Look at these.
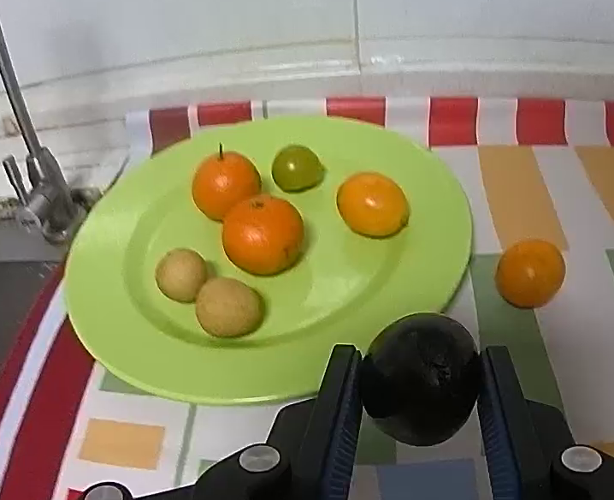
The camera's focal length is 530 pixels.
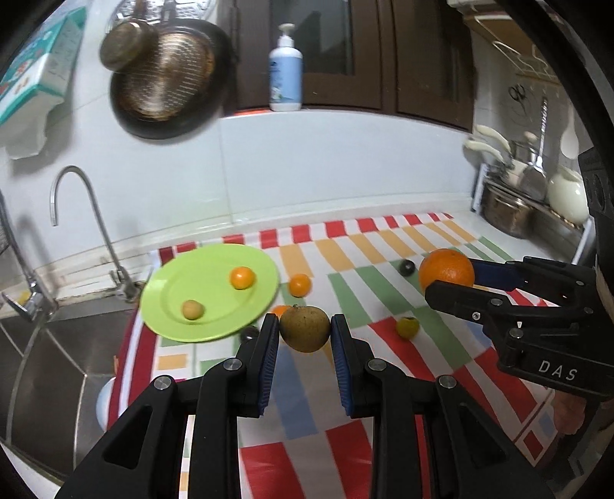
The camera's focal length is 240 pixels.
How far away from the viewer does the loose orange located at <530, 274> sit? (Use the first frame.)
21.6 centimeters.

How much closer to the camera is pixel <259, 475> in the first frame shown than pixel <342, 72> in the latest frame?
31.8 centimeters.

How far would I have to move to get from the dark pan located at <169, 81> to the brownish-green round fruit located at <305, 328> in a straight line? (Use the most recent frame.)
38.0 centimeters.

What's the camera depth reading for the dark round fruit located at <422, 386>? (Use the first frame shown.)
10.2 centimeters.

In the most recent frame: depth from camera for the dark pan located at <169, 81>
23.0 centimeters.

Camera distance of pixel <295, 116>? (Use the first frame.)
34.9 centimeters.

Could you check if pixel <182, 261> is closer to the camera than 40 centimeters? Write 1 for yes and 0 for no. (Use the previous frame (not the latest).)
1

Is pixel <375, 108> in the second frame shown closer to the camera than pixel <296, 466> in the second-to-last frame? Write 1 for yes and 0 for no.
0

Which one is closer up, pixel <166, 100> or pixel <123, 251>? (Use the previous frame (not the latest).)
Pixel <123, 251>.

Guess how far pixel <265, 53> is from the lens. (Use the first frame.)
35.8 centimeters.

